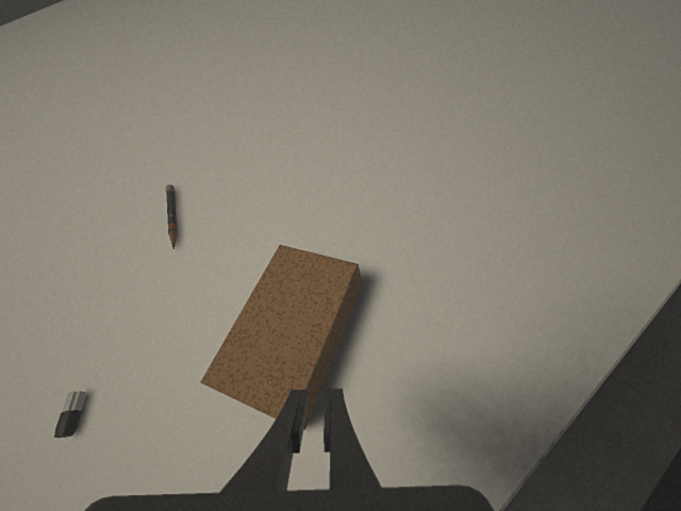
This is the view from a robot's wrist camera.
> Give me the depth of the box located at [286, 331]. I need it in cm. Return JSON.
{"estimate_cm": 22.6}
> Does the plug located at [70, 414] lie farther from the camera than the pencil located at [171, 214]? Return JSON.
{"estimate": false}
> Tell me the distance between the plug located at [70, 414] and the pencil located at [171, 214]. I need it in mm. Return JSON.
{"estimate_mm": 213}
